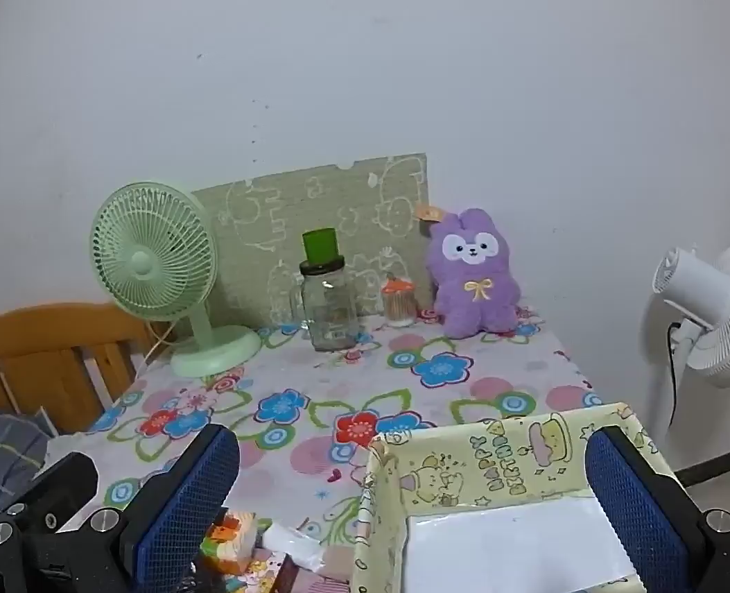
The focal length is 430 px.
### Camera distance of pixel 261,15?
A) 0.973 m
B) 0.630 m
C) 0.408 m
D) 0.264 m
B

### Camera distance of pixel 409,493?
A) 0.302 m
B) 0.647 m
A

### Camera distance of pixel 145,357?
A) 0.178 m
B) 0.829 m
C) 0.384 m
B

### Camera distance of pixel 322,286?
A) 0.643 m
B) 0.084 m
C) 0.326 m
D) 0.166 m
A

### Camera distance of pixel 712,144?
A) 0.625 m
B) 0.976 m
A

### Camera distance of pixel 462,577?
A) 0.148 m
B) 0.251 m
B

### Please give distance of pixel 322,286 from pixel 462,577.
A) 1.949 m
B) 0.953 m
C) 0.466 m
C

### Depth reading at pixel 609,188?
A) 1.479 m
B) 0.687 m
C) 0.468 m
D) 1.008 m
B

